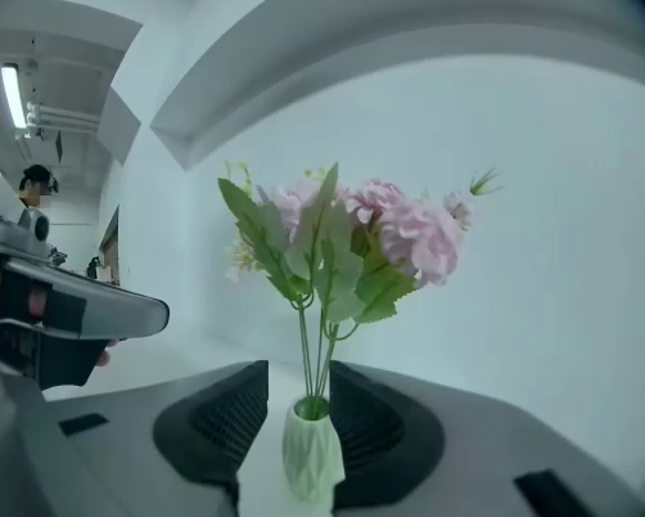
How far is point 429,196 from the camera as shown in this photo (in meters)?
0.25

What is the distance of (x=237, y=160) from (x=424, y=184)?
1.330 feet

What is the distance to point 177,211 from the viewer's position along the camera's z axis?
525mm

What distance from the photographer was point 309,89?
1.064 feet

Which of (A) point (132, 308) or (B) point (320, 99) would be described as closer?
(A) point (132, 308)

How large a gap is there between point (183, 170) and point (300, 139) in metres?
0.47

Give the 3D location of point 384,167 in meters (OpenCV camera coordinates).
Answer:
(0.094, -0.135, 0.274)

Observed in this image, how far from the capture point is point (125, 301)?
0.08m

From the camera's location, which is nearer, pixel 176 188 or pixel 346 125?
pixel 346 125

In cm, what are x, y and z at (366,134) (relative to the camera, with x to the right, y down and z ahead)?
(7.3, -19.7, 28.2)

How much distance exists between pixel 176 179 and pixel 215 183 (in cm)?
20.8

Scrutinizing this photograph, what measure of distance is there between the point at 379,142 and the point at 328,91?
0.516 ft

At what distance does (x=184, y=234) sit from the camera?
54.2cm

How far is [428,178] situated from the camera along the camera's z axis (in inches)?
9.84

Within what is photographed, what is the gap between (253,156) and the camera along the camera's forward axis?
39.1 centimetres

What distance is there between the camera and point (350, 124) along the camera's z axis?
0.29m

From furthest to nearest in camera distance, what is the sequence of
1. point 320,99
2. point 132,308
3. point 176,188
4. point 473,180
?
point 176,188
point 320,99
point 473,180
point 132,308

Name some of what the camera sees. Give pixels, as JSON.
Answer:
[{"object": "small pale green faceted vase", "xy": [312, 448]}]
